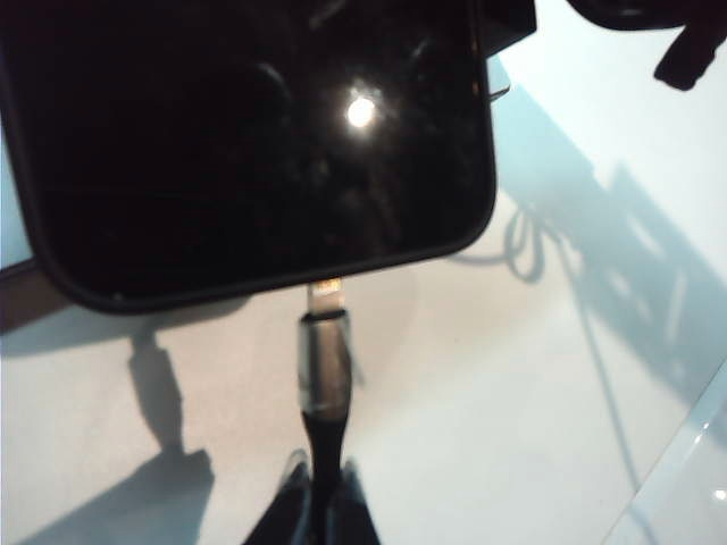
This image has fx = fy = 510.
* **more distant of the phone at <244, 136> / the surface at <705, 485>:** The surface at <705, 485>
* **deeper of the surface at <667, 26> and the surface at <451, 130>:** The surface at <667, 26>
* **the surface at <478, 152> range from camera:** 0.099 meters
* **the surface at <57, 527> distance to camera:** 0.129 meters
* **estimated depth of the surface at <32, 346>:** 0.136 meters
